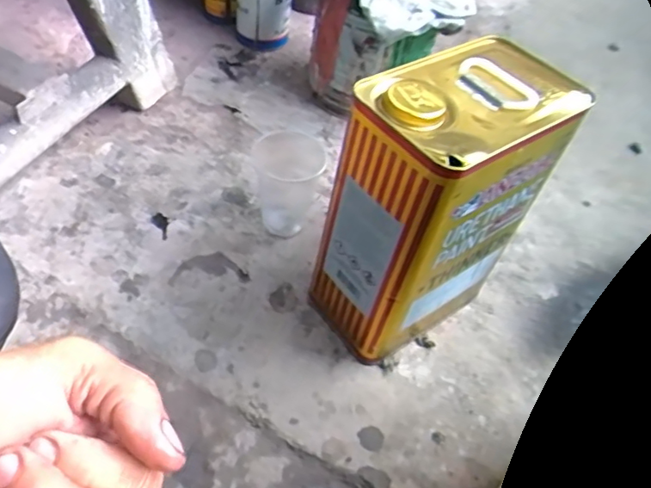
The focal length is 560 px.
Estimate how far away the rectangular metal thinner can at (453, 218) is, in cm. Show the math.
Edges: (507, 39), (332, 329)
Physical span: about 29.5 cm
Span in the image = sqrt((507 - 332)^2 + (329 - 39)^2) = 339 px
Distance from the camera = focal length * physical span / span in the image = 560 * 29.5 / 339 = 48.7 cm
